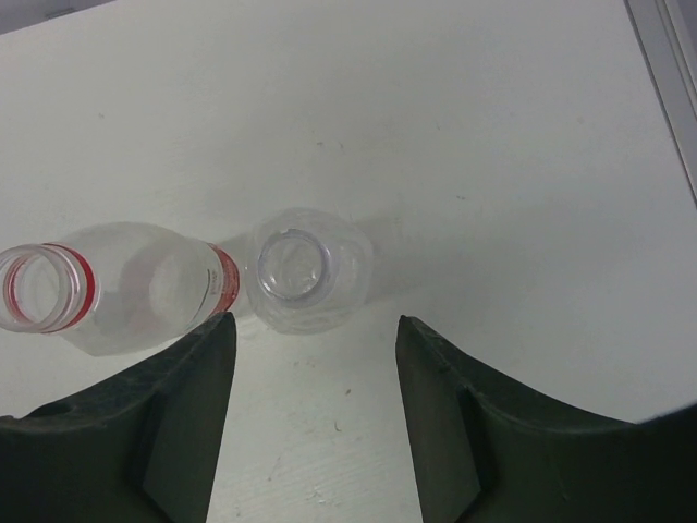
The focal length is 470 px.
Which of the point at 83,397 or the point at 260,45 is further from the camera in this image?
the point at 260,45

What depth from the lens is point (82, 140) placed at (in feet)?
1.226

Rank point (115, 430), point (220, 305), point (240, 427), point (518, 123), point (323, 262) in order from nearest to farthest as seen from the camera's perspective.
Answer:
point (115, 430) → point (323, 262) → point (220, 305) → point (240, 427) → point (518, 123)

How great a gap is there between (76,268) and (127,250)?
0.099 ft

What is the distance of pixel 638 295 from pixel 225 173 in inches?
13.62

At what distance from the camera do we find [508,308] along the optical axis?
0.383 m

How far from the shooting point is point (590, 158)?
1.290 ft

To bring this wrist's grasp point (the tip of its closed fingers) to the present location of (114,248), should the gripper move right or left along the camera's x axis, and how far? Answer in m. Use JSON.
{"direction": "left", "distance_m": 0.080}

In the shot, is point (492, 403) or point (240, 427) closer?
point (492, 403)

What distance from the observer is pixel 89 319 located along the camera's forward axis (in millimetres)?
167

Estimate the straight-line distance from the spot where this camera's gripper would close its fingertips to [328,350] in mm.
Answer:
232

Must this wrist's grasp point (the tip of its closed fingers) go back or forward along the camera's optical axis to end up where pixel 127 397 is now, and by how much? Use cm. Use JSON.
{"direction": "back", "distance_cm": 7.1}

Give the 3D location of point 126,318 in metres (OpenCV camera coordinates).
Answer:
(-0.091, 0.023, 0.188)

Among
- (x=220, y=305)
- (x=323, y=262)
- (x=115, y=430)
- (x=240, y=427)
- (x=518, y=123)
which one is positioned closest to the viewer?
(x=115, y=430)

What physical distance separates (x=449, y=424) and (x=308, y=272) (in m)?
0.098

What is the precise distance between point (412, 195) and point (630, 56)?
216 millimetres

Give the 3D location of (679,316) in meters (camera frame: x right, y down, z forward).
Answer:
(0.264, 0.044, 0.389)

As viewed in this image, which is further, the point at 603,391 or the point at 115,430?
the point at 603,391

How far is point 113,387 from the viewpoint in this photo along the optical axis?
0.278ft

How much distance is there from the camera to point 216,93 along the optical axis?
1.250ft

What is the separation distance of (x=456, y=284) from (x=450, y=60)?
0.184 metres

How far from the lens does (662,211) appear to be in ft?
1.291

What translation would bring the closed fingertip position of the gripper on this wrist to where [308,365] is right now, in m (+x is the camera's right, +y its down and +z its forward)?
(-0.021, 0.064, 0.224)

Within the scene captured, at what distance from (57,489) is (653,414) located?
1.449 feet

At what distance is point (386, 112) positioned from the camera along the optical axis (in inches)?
15.24

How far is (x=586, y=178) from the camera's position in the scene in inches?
15.44

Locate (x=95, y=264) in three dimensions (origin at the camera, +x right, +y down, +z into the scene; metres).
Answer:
(-0.091, 0.001, 0.165)
